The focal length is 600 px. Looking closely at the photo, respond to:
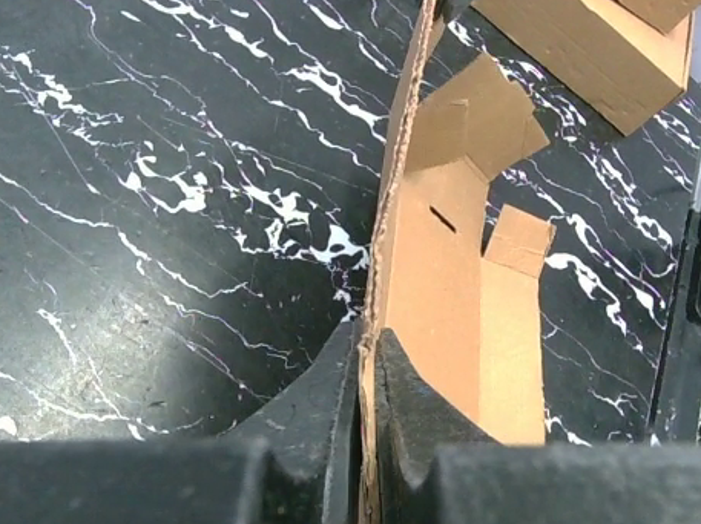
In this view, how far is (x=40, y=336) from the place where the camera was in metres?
0.253

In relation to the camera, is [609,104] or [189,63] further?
[609,104]

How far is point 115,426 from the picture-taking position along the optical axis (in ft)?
0.825

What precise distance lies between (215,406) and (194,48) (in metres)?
0.208

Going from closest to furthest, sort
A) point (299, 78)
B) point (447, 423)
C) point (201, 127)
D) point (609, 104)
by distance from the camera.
point (447, 423)
point (201, 127)
point (299, 78)
point (609, 104)

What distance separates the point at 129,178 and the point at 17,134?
0.052 m

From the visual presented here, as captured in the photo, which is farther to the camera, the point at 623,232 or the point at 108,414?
the point at 623,232

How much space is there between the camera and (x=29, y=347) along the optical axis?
0.818 feet

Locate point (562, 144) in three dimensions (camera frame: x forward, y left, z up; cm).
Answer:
(48.5, -17.3, 9.6)

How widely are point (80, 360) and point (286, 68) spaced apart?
21.8cm

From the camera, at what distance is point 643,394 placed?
405 millimetres

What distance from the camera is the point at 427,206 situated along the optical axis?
12.69 inches

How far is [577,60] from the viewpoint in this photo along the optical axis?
507mm

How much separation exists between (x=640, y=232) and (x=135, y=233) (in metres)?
0.392

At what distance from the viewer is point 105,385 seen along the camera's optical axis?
25.6 cm

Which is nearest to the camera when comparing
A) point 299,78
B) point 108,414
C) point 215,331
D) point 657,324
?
point 108,414

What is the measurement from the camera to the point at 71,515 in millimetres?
31

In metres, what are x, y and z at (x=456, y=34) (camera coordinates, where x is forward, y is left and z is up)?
(0.480, -0.085, 0.183)

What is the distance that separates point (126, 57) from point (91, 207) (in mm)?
96

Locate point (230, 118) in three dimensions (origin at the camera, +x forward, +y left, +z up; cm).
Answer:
(34.4, 6.8, 8.1)

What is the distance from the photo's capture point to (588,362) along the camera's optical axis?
0.393m

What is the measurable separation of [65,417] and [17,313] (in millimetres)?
48

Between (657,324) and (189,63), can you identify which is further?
(657,324)
